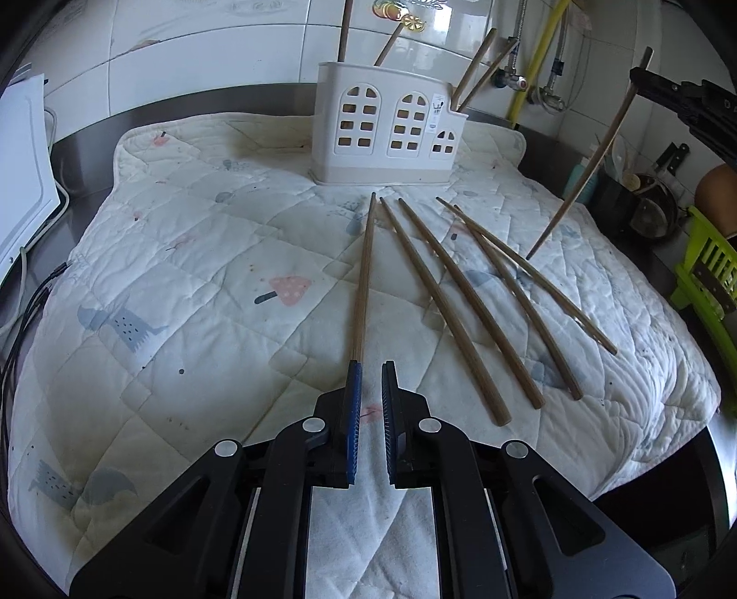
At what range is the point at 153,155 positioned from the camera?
0.952ft

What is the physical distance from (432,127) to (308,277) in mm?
248

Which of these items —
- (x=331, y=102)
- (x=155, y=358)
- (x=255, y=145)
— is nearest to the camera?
(x=155, y=358)

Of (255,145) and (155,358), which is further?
(255,145)

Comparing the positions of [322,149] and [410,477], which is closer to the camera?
[410,477]

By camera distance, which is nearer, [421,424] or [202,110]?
[421,424]

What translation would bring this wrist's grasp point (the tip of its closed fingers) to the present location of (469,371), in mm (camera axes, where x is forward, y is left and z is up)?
(19, -55, -7)

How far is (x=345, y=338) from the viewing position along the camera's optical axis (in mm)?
155

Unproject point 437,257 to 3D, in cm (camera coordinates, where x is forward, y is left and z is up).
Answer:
(22.6, -5.4, 3.3)

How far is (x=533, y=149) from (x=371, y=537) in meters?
0.759

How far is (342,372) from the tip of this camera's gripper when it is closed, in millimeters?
17

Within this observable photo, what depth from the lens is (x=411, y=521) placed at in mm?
90

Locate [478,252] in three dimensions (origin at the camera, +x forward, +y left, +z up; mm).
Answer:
(243, -97, 41)

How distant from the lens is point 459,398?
0.137 meters

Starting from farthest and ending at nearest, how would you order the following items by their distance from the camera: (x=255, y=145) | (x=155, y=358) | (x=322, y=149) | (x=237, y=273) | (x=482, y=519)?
(x=255, y=145) → (x=322, y=149) → (x=237, y=273) → (x=155, y=358) → (x=482, y=519)

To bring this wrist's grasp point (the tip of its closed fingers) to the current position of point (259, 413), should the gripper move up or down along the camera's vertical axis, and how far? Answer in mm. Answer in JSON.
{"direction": "down", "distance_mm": 18}

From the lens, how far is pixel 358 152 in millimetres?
287

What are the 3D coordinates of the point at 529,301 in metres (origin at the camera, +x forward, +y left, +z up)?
(0.199, -0.124, -0.003)

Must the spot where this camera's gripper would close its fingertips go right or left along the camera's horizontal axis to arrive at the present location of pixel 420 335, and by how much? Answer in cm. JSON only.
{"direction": "right", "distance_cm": 2.9}

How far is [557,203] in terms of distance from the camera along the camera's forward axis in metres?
0.429

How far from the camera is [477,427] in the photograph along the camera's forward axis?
12.5 cm

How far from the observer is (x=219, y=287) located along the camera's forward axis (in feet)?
0.544

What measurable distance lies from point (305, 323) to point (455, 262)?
0.133 metres

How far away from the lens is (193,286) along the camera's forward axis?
0.163m

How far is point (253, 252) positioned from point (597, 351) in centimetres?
28.4

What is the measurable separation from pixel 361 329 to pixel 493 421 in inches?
3.52

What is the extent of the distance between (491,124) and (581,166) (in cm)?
23.2
